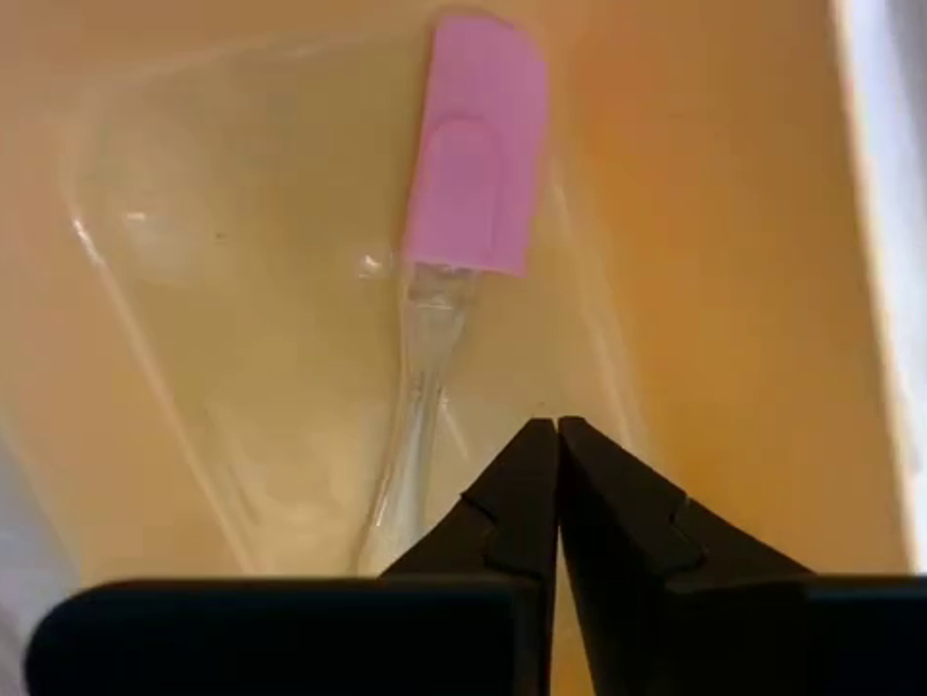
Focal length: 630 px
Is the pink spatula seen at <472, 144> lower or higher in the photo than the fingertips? Higher.
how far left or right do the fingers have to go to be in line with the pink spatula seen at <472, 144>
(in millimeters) Left: 20 mm.
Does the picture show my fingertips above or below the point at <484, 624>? Above.
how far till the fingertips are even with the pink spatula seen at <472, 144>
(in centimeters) 6.6 cm.
